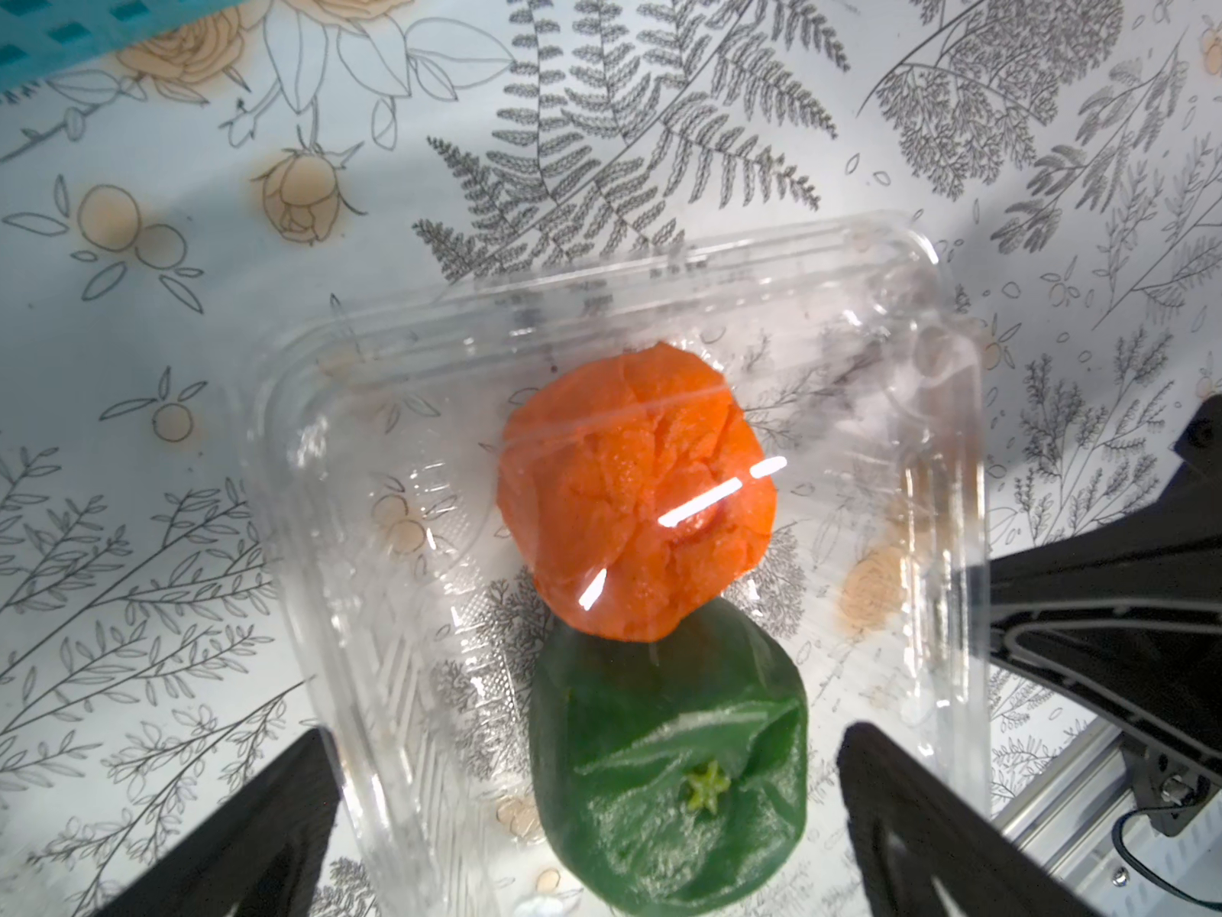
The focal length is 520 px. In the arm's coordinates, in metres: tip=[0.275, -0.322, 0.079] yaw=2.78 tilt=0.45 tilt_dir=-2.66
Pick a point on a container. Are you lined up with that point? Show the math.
Container: pixel (379, 403)
Where the gripper would land: (520, 611)
Offset right in the image ≈ -0.036 m
Offset up in the image ≈ 0.058 m
Image right, in the arm's axes = (cos(yaw), sin(yaw)) = (cos(2.78), sin(2.78)) = (-0.935, 0.354)
Image up, in the arm's axes = (-sin(yaw), cos(yaw)) = (-0.354, -0.935)
Move = offset right * image right + offset up * image up = -0.036 * (-0.935, 0.354) + 0.058 * (-0.354, -0.935) = (0.013, -0.067) m
New position = tip + move = (0.275, -0.322) + (0.013, -0.067) = (0.288, -0.389) m
Length of the move = sqrt(0.013^2 + (-0.067)^2) = 0.068 m
Lined up (within 0.02 m)? 0.068 >= 0.02, so no
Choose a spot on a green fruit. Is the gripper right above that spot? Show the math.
Green fruit: pixel (669, 727)
Where the gripper would land: (520, 611)
Offset right in the image ≈ 0.023 m
Offset up in the image ≈ -0.008 m
Image right, in the arm's axes = (cos(yaw), sin(yaw)) = (cos(2.78), sin(2.78)) = (-0.935, 0.354)
Image up, in the arm's axes = (-sin(yaw), cos(yaw)) = (-0.354, -0.935)
Move = offset right * image right + offset up * image up = 0.023 * (-0.935, 0.354) + (-0.008) * (-0.354, -0.935) = (-0.019, 0.016) m
New position = tip + move = (0.275, -0.322) + (-0.019, 0.016) = (0.256, -0.306) m
Length of the move = sqrt((-0.019)^2 + 0.016^2) = 0.025 m
Lined up (within 0.02 m)? 0.025 >= 0.02, so no
